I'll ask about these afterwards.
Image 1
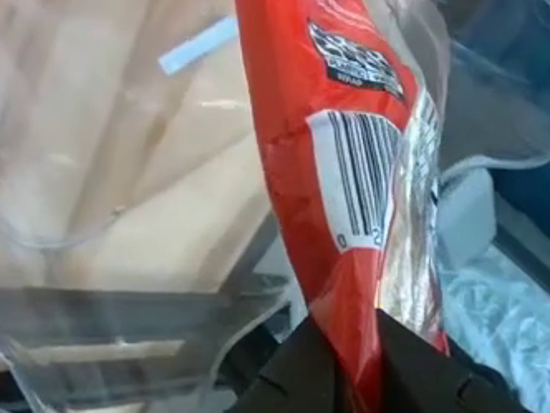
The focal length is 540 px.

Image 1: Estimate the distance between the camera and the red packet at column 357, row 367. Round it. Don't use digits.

eight centimetres

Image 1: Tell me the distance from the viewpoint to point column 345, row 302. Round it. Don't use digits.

eight centimetres

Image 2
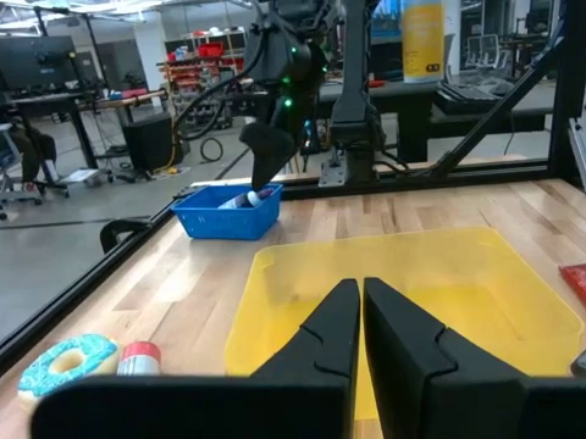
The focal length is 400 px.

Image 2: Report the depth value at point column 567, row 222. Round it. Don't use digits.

fifty-three centimetres

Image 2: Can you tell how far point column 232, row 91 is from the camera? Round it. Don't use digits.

fifty-four centimetres

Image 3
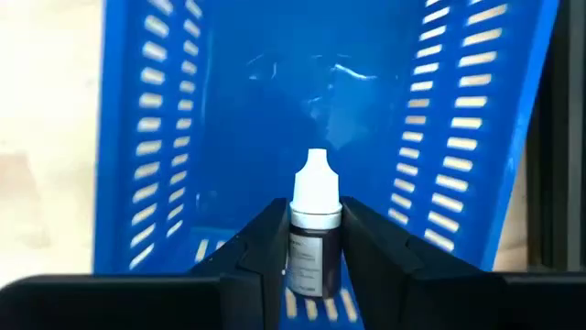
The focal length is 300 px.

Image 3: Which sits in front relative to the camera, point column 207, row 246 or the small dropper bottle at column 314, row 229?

the small dropper bottle at column 314, row 229

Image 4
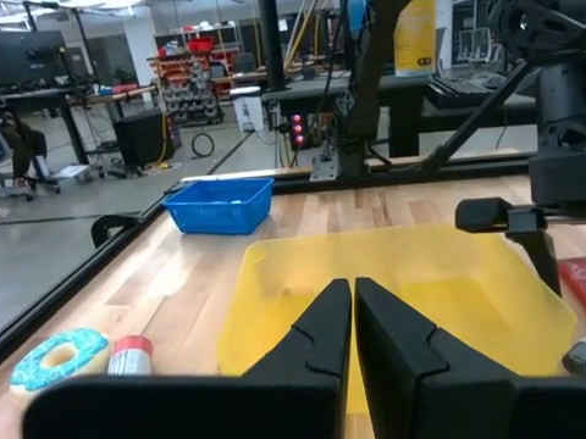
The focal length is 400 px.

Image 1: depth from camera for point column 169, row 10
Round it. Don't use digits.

twenty-one centimetres

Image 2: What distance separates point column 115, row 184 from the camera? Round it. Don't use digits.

three hundred ninety-six centimetres

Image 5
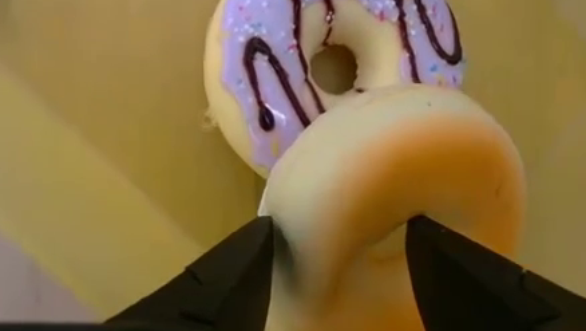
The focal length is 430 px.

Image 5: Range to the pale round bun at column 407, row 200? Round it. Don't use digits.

ten centimetres

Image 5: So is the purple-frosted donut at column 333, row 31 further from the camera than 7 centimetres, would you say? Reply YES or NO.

YES

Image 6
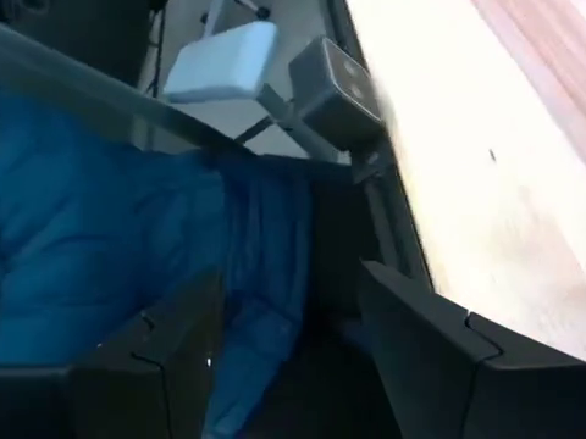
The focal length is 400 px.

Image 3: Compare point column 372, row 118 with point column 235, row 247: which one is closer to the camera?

point column 235, row 247

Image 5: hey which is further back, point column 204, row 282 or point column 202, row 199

point column 202, row 199

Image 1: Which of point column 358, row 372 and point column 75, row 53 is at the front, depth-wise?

point column 358, row 372

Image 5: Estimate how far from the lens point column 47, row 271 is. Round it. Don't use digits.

fourteen centimetres

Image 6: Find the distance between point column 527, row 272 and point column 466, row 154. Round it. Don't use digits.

six centimetres

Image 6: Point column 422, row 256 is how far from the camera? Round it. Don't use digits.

twenty centimetres

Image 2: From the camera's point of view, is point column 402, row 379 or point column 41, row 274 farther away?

point column 41, row 274

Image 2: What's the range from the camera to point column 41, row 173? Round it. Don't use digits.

four hundred five centimetres

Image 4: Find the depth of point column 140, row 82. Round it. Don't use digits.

four hundred fifty-nine centimetres

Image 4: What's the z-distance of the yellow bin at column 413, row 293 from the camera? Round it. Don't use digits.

forty-two centimetres

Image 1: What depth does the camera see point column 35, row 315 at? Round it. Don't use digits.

twenty-six centimetres

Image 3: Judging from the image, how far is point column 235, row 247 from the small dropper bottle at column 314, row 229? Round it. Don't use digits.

three centimetres

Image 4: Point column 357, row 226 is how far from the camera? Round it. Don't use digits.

fifty-nine centimetres

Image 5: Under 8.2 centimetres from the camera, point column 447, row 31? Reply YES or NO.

NO

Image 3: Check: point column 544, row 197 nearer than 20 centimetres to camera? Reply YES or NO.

YES

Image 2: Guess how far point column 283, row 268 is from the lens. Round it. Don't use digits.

forty-five centimetres

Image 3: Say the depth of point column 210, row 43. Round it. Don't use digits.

thirteen centimetres

